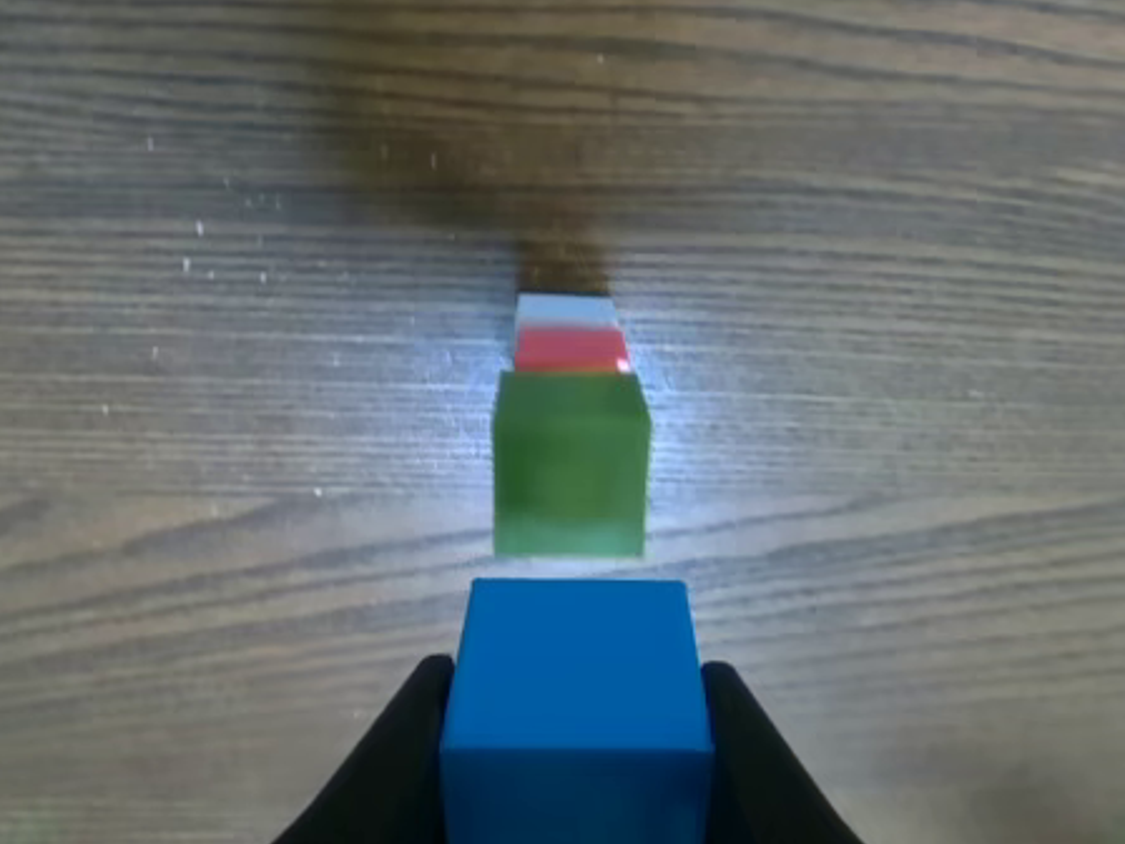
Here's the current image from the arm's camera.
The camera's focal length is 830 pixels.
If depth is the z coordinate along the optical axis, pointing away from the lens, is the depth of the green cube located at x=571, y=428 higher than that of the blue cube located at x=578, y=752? yes
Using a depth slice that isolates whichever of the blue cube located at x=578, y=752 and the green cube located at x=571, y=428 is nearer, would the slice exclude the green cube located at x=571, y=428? yes
